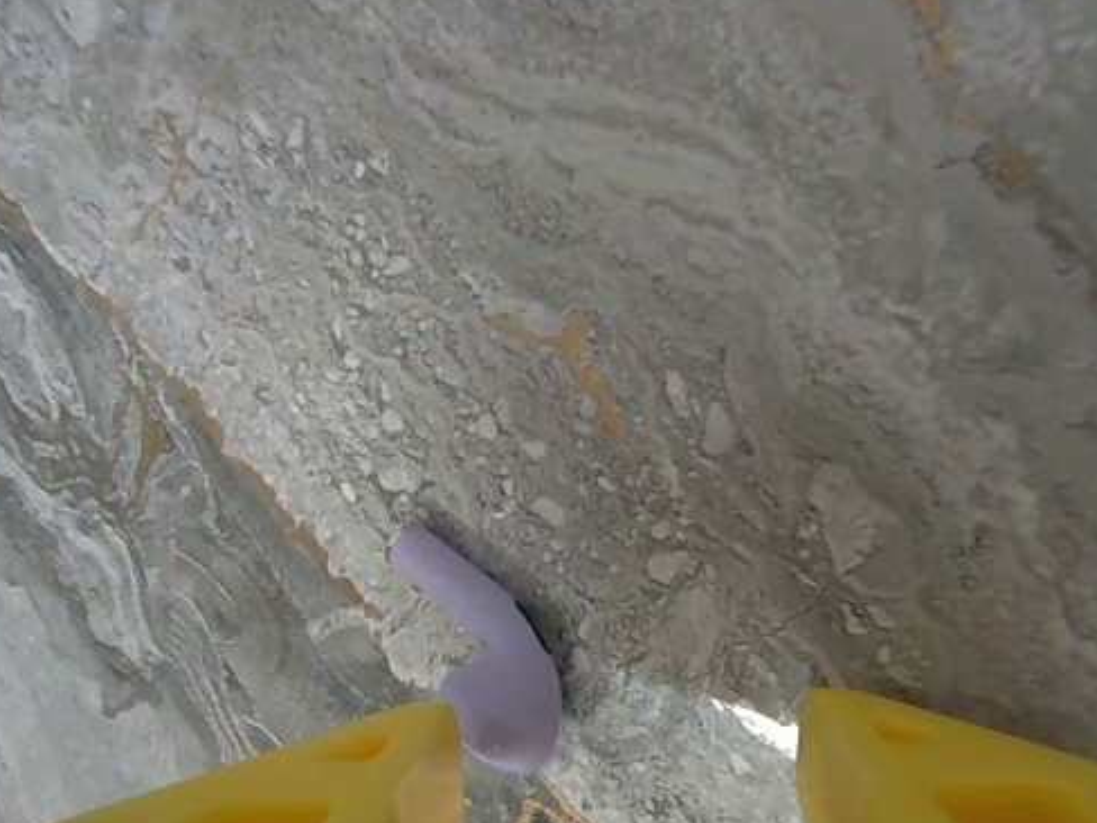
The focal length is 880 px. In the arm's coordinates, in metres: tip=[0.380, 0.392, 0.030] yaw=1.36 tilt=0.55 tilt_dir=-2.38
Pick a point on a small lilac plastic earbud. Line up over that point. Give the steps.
Small lilac plastic earbud: at (509, 691)
Spot straight below the gripper: (665, 696)
Offset right in the picture ≈ -0.017 m
Offset up in the picture ≈ 0.000 m
Picture right, in the arm's axes = (cos(yaw), sin(yaw)) = (cos(1.36), sin(1.36)) = (0.209, 0.978)
Picture up, in the arm's axes = (-sin(yaw), cos(yaw)) = (-0.978, 0.209)
Move = offset right × picture right + offset up × picture up = -0.017 × (0.209, 0.978) + 0.000 × (-0.978, 0.209) = (-0.004, -0.017) m
Target = tip + move = (0.380, 0.392) + (-0.004, -0.017) = (0.376, 0.375) m
Length of the move = √((-0.004)² + (-0.017)²) = 0.017 m
Already lined up (within 0.02 m)? 0.017 < 0.02, so yes
